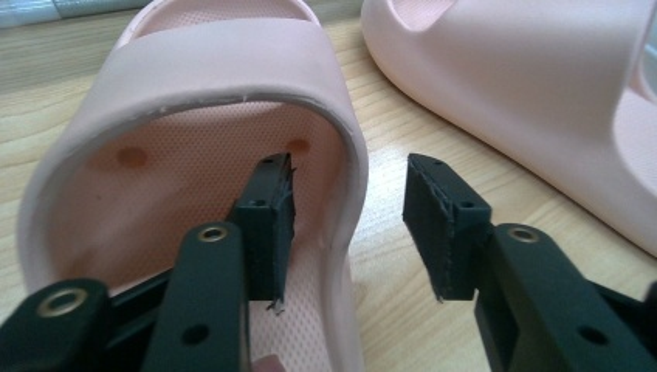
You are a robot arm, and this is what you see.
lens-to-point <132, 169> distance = 13 centimetres
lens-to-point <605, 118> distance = 15 centimetres
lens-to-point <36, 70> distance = 16 centimetres
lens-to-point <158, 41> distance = 10 centimetres
